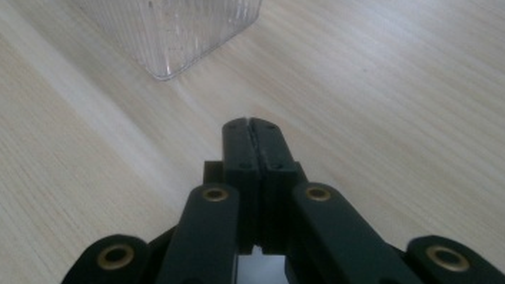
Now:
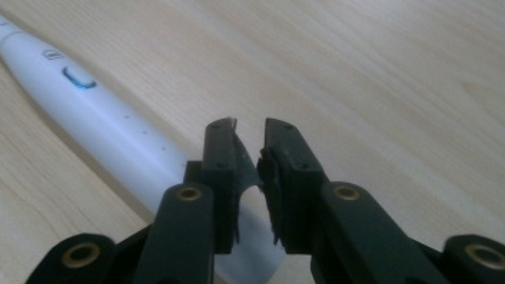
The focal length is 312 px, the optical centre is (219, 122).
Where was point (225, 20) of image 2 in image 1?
hidden
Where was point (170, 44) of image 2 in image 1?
hidden
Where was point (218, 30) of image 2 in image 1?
hidden
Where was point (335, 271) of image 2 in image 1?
on the gripper
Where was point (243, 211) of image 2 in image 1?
out of view
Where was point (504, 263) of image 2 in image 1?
on the gripper
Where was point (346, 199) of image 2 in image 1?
on the gripper
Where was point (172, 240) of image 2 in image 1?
on the gripper
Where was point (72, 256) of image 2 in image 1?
on the gripper
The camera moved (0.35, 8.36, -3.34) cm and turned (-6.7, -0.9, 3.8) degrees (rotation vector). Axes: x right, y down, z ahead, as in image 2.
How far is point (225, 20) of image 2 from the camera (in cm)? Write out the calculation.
Match in image 1: hidden, so can't triangulate
Depth by eye ≈ 16.9 cm
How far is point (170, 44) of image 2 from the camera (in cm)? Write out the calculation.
Match in image 1: hidden, so can't triangulate
Depth by eye ≈ 16.3 cm
